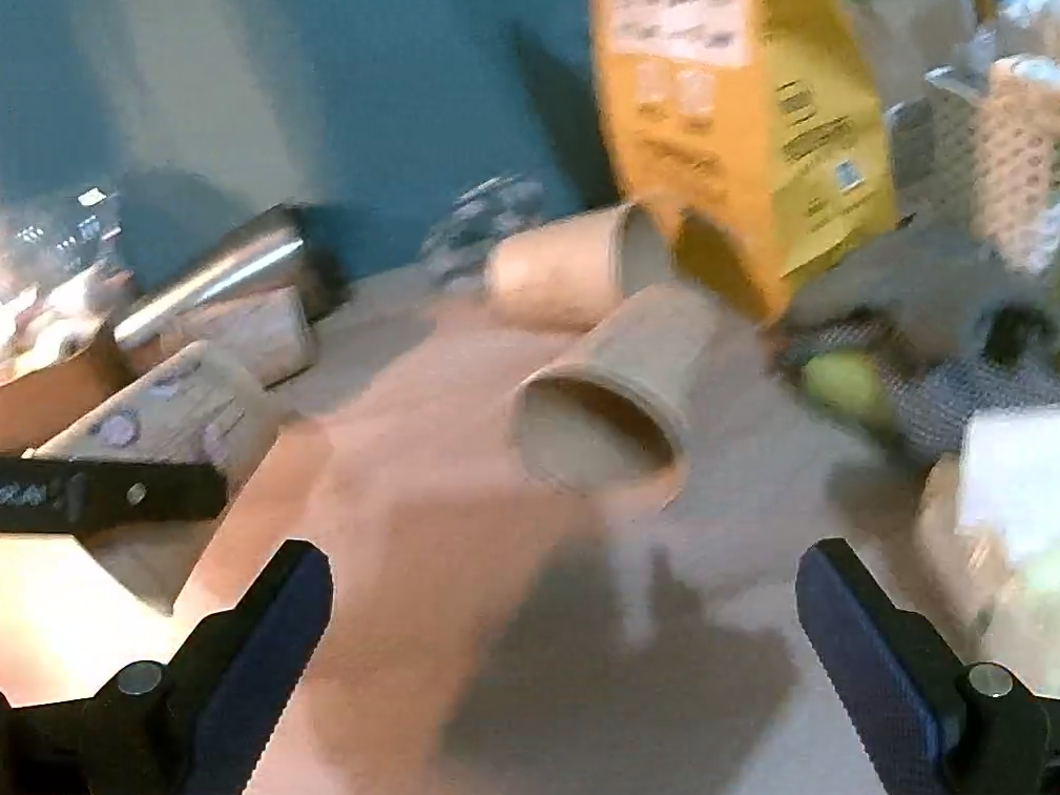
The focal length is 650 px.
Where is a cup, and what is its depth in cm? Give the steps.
Position in the image: (558, 277)
Edge pixels: (490, 303), (665, 243)
Apparent size = sqrt((665 - 490)^2 + (303 - 243)^2) = 185 px
Physical size ≈ 10.5 cm
Depth = focal length * physical size / apparent size = 650 * 10.5 / 185 = 36.9 cm
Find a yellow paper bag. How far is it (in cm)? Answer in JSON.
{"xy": [739, 100], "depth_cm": 26.2}
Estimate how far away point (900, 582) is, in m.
0.203
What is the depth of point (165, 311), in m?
0.399
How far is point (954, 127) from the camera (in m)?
0.266
